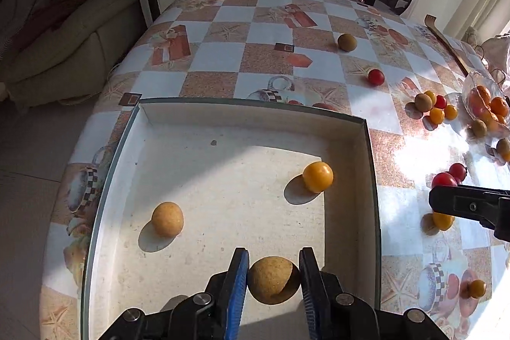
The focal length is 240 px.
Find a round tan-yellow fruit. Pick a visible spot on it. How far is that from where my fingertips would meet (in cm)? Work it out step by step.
Where the fingertips would meet: at (273, 255), depth ≈ 13.1 cm
Round tan-yellow fruit: at (272, 280), depth ≈ 10.2 cm
Ahead = object depth - fingertip depth = 10.2 - 13.1 = -2.9 cm
Right of the fingertips ≈ 0.0 cm
Down from the fingertips ≈ 0.4 cm
Distance = √(ahead² + right² + down²) = √((-2.9)² + 0.0² + 0.4²) = 2.9 cm
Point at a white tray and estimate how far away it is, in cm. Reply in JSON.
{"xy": [226, 159], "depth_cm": 20.2}
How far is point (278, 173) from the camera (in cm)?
20.1
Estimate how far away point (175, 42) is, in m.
0.262
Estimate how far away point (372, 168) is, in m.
0.175
